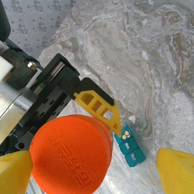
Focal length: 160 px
what depth is the box at pixel [130, 147] at

The picture puts the box at pixel [130, 147] at a depth of 0.366 metres.

how far away is the box at pixel [130, 147] from the surface at [182, 132]

The direct distance between the surface at [182, 132] and the box at pixel [130, 147] works out to 0.118 metres.

the surface at [147, 72] or the surface at [112, 15] nearer to camera

Of the surface at [147, 72] and the surface at [112, 15], the lower depth value goes to the surface at [147, 72].

Q: distance between the surface at [47, 53] and the surface at [112, 15]?

The distance of the surface at [47, 53] from the surface at [112, 15] is about 0.317 metres.

What's the distance to the surface at [185, 16] from the camera position?

The depth of the surface at [185, 16] is 0.413 metres.

Give me the range from the camera to the surface at [47, 53].

In this image, the depth of the surface at [47, 53] is roughly 0.684 metres.

Does the surface at [190, 172] sit beyond the 0.1 metres mark from the camera? Answer yes or no.

No

